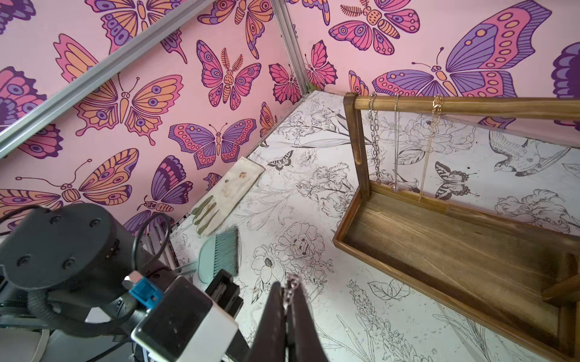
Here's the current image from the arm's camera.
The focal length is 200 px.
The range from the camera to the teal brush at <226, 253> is 50.9cm.
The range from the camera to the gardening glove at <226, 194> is 63.4cm.
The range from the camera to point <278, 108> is 81.6cm.
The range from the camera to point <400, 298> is 33.8cm.
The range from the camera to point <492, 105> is 19.7cm.
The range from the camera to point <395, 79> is 55.5cm.
